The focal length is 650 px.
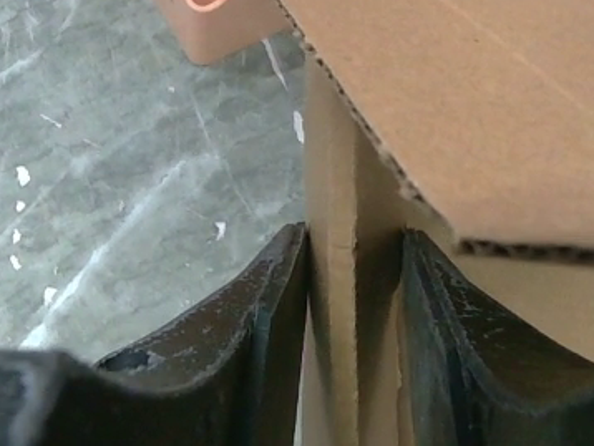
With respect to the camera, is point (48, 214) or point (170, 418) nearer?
point (170, 418)

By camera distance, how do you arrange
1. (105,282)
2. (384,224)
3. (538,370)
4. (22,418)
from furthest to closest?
(105,282) > (384,224) > (538,370) > (22,418)

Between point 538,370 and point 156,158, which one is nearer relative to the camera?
point 538,370

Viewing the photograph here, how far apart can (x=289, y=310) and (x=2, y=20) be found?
7.84 inches

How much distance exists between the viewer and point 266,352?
86 millimetres

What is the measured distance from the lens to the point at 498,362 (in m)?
0.073

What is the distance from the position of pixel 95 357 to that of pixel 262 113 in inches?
4.18

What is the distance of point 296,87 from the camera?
0.854 feet

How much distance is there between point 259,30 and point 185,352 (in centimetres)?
19.7

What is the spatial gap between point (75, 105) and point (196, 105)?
1.72 inches

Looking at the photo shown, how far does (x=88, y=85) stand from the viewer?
24.8cm

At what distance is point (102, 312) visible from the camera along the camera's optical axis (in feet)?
0.763

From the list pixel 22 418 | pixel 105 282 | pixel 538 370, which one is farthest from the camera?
pixel 105 282

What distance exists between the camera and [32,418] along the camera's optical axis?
34mm

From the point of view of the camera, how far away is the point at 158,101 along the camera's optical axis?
251 mm

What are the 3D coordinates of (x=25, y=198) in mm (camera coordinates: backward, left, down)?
(-237, 94, -9)

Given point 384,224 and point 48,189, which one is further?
point 48,189

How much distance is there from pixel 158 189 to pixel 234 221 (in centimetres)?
3.0

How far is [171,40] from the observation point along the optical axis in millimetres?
257

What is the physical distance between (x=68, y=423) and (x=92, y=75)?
0.232m

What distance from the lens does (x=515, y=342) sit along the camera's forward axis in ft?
0.266

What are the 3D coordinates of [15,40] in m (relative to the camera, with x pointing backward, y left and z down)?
(-0.248, 0.105, -0.069)

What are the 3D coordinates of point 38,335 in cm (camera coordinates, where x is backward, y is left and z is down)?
(-22.8, 8.5, 3.7)
